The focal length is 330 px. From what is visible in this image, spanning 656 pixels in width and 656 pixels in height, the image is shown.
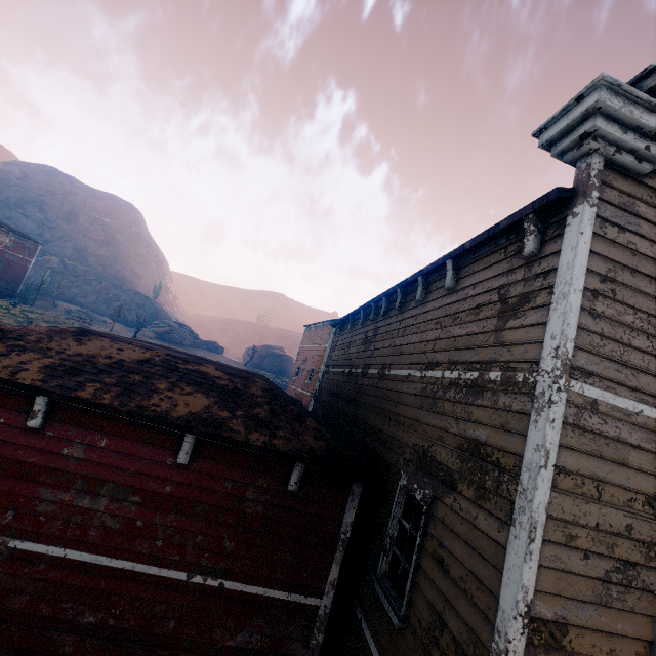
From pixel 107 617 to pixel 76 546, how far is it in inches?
43.2

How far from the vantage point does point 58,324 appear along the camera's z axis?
3119 centimetres

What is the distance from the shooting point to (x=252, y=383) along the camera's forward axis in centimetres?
713

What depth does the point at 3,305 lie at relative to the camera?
28922 mm

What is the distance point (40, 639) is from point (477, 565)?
19.3ft

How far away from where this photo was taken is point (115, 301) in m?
54.5

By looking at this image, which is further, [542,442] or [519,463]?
[519,463]

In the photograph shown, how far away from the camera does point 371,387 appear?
8141mm

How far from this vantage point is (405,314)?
753 cm

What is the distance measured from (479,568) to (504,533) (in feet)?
1.67

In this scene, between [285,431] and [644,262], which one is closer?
[644,262]

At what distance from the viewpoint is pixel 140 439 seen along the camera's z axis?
16.5ft

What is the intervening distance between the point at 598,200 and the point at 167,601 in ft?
25.4

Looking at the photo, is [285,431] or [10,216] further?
[10,216]

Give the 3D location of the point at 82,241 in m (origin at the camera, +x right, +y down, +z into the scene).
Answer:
(-47.69, -16.83, 63.72)

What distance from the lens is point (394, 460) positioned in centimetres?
580

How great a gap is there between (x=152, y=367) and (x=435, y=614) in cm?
582

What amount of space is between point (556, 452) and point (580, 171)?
3099mm

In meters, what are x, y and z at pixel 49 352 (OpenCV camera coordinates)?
(-4.72, 0.41, 5.57)

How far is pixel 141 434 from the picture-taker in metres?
5.05

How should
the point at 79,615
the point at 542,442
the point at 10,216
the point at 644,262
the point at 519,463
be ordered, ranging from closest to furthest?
the point at 542,442
the point at 519,463
the point at 644,262
the point at 79,615
the point at 10,216

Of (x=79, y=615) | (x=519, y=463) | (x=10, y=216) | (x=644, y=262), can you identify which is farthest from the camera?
(x=10, y=216)

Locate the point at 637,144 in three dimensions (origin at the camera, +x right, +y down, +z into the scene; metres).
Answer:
(3.35, -1.99, 3.55)
